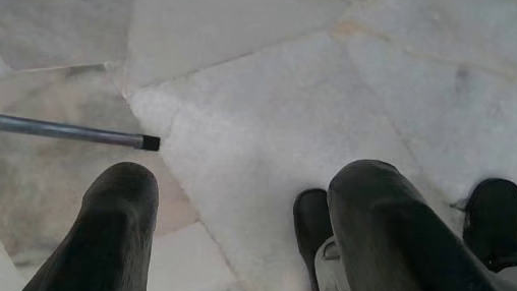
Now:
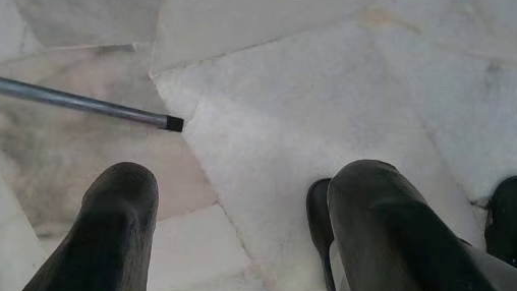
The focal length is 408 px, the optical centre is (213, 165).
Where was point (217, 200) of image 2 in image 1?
[198, 218]
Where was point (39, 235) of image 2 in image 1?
[17, 264]
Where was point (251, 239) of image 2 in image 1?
[235, 255]
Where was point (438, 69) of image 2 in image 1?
[409, 76]
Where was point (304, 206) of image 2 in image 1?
[290, 217]
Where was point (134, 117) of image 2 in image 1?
[109, 139]
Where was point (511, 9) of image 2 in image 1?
[475, 15]
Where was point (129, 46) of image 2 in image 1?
[100, 66]
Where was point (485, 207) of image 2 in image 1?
[464, 209]
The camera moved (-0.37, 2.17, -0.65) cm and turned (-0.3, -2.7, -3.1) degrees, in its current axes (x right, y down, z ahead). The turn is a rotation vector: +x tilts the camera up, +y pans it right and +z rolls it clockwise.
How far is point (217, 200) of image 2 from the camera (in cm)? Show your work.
Same point in image 1: (198, 218)
Lens distortion: small
With the camera's turn undone = (198, 218) rotated by (0.3, 2.7, 3.1) degrees = (214, 215)
Parallax in y = 215 - 200 = 15 px
Pixels from centre = 215 - 165 = 50 px
Depth = (focal length * move down - pixels from centre * move ahead) / parallax = (408 * 2.17 - 50 * (-0.65)) / 15 = (885.36 - (-32.5)) / 15 = 917.86 / 15 = 61.2 cm
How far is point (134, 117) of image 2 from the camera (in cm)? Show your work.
Same point in image 1: (109, 139)
Lens distortion: small
With the camera's turn undone = (109, 139) rotated by (0.3, 2.7, 3.1) degrees = (131, 132)
Parallax in y = 132 - 117 = 15 px
Pixels from centre = 132 - 165 = -33 px
Depth = (focal length * move down - pixels from centre * move ahead) / parallax = (408 * 2.17 - (-33) * (-0.65)) / 15 = (885.36 - 21.45) / 15 = 863.91 / 15 = 57.6 cm
